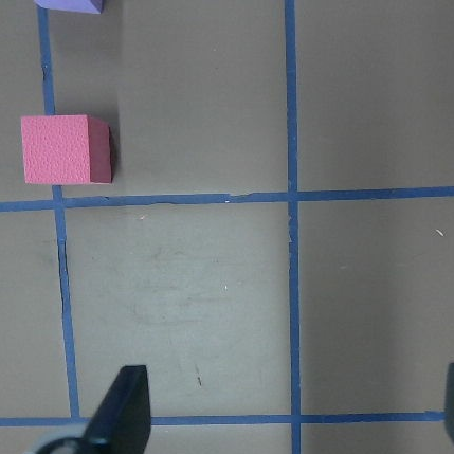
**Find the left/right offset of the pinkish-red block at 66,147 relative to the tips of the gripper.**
Relative to the jaws, the side-to-side position of the pinkish-red block at 66,147 is 0.193 m to the left.

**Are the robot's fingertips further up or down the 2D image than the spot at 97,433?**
The robot's fingertips are further up in the 2D image.

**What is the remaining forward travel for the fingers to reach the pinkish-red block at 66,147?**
The gripper's remaining advance to be level with the pinkish-red block at 66,147 is 0.298 m.

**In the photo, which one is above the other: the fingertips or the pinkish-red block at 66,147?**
The pinkish-red block at 66,147 appears above the fingertips in the photo.

